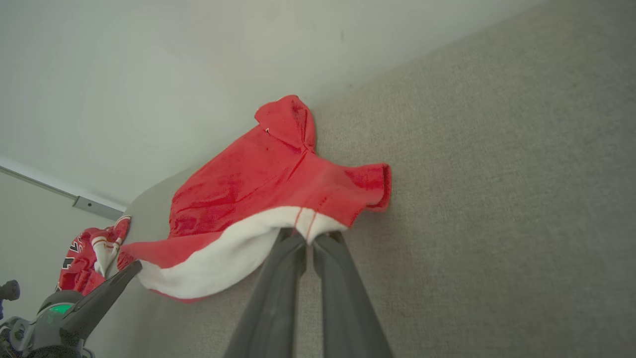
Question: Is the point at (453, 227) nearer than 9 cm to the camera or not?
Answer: Nope.

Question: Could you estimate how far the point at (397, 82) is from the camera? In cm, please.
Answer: Approximately 26.7 cm.

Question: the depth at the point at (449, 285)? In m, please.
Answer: Approximately 0.142 m.

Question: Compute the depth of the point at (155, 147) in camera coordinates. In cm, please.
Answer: Approximately 64.8 cm.

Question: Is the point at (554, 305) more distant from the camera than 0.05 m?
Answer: Yep.

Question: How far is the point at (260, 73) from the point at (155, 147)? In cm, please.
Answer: Approximately 40.9 cm.

